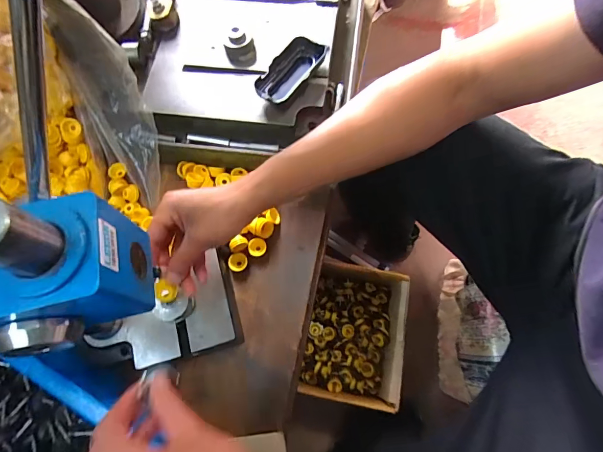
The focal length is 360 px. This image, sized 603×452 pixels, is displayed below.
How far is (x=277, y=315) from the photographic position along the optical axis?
1.532ft

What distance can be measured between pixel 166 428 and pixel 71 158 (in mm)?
417

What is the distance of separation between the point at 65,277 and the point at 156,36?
45.7 centimetres

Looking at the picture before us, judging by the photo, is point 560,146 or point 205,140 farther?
point 560,146

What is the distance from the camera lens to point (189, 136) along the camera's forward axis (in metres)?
0.503

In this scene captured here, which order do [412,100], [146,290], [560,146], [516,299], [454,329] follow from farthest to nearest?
[560,146], [454,329], [516,299], [412,100], [146,290]

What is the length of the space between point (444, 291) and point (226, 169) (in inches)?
22.09

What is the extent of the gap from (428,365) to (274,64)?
68.8 centimetres

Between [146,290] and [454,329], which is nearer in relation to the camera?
[146,290]

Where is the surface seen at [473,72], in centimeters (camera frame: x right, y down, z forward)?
(15.6, -13.8, 32.6)

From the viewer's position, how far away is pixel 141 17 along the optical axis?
1.724 feet

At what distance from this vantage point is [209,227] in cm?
34.8

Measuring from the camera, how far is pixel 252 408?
0.421 meters

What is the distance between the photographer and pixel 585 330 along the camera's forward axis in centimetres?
30.9

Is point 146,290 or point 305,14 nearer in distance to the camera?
point 146,290

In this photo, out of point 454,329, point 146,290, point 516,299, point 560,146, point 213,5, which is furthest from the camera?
point 560,146

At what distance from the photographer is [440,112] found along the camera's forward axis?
1.177 ft

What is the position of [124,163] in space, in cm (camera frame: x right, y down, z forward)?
(-25.0, -8.8, 51.1)

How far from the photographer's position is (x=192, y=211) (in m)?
0.349

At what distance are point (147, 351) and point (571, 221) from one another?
20.25 inches

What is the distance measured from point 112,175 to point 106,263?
34.5 cm

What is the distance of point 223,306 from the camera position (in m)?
0.418

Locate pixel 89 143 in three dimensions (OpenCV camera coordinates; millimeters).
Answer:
(-295, -114, 503)
